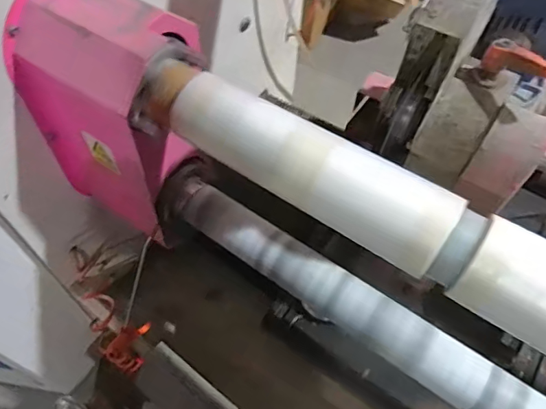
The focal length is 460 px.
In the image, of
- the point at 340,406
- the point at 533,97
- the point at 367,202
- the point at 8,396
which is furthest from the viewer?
the point at 8,396

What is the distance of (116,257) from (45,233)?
9.95 inches

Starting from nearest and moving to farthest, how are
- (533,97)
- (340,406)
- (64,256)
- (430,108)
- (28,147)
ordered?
(430,108)
(28,147)
(533,97)
(64,256)
(340,406)

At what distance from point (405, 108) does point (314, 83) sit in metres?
1.51

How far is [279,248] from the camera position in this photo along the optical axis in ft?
2.35

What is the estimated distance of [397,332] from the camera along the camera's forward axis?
2.208 ft

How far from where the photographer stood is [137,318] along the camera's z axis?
1.14m

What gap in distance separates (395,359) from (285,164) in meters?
0.33

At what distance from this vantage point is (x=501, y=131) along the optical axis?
1.643 ft

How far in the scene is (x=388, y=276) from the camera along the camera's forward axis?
0.85 metres

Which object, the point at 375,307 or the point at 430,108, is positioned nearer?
the point at 430,108

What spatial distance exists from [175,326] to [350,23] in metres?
1.63

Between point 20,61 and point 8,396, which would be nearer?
point 20,61

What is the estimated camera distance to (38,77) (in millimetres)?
598

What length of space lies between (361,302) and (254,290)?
41.1 centimetres

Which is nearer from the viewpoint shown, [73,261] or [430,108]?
[430,108]

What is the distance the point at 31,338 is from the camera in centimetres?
107.8

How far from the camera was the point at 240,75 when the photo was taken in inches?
46.32

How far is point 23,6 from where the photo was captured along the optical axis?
524 millimetres

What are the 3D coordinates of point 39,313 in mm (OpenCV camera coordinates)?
(-578, 269, 1080)

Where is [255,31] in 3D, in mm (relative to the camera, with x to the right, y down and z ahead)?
(-47, -432, 1114)

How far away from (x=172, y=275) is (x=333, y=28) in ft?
5.10

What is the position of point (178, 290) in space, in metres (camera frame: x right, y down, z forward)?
(-0.237, 0.209, 1.126)
